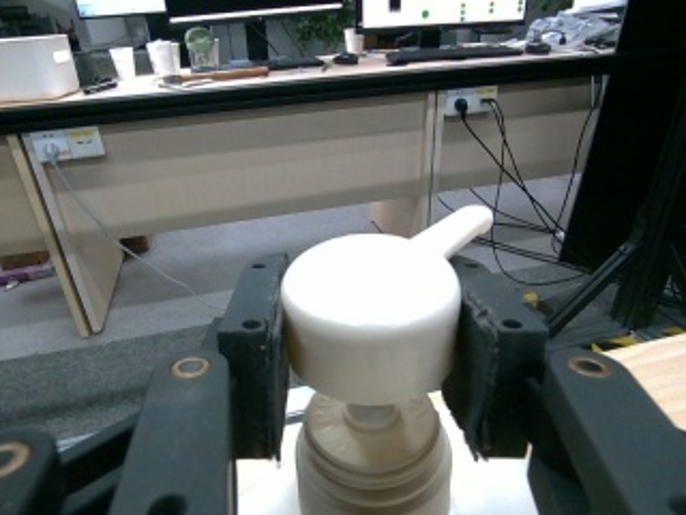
From this vantage point, how far off is the spot at 88,202 (cm)?
around 133 cm

Figure out whether the spot at 241,230 or the spot at 112,344 is nearer the camera.
the spot at 112,344

The spot at 43,413 — depth (cm)?
around 124 cm

I want to know how far the spot at 562,166 is from the camera. (Unit: cm)
around 169 cm

Could you tell me how far apart the spot at 112,344 and the spot at 597,144 really are (cm)?
around 156 cm

Is the separation between the spot at 597,144 and the camera under 52 cm? Write 1 for yes and 0 for no.
0

